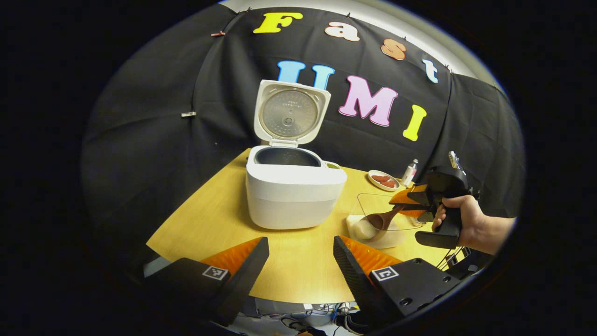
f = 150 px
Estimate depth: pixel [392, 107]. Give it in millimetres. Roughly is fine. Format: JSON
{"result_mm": 764}
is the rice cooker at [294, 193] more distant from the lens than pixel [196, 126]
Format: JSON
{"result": false}
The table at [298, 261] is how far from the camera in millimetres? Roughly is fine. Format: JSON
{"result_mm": 293}
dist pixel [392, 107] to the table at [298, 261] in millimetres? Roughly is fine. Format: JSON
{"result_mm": 1066}
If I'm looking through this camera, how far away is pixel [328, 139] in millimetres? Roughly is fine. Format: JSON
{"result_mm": 895}
